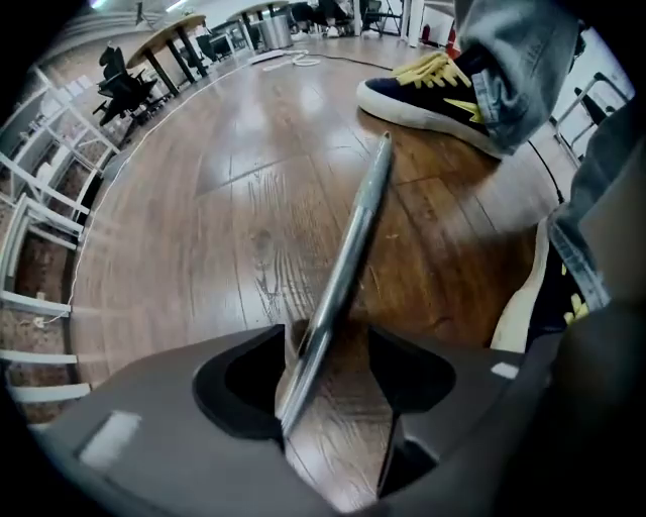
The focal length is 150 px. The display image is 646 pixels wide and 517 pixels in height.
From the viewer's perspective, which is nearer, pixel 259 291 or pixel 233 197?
pixel 259 291

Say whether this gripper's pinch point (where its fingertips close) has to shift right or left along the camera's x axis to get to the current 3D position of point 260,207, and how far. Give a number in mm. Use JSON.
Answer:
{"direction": "left", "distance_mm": 71}

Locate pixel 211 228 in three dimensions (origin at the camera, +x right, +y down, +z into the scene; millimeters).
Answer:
(-120, -32, 137)

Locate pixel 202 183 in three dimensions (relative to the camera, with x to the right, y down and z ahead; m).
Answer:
(-0.166, -0.102, 0.159)

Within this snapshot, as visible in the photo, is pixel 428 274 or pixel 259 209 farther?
pixel 259 209

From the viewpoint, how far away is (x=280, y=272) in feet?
0.39

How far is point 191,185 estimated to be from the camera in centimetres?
16.2

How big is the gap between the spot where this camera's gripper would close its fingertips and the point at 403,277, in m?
0.07

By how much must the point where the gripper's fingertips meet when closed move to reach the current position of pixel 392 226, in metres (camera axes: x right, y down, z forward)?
(0.049, -0.081, 0.013)

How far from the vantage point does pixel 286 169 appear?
0.490 ft

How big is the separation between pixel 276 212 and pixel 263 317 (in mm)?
93

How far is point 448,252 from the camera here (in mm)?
112

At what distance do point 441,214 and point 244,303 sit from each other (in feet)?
0.64

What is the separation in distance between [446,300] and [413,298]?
0.102 feet

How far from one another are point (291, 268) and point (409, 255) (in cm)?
9.6

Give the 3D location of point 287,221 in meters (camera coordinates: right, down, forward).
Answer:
(-0.034, -0.033, 0.131)

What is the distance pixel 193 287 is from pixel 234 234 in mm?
68

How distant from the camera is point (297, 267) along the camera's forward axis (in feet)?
0.39

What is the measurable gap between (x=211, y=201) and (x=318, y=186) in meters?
0.13

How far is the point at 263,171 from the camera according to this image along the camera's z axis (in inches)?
5.97

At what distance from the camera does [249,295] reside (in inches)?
4.55

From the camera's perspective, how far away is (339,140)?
0.517 ft

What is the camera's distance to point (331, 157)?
0.15m

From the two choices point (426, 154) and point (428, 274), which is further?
point (426, 154)
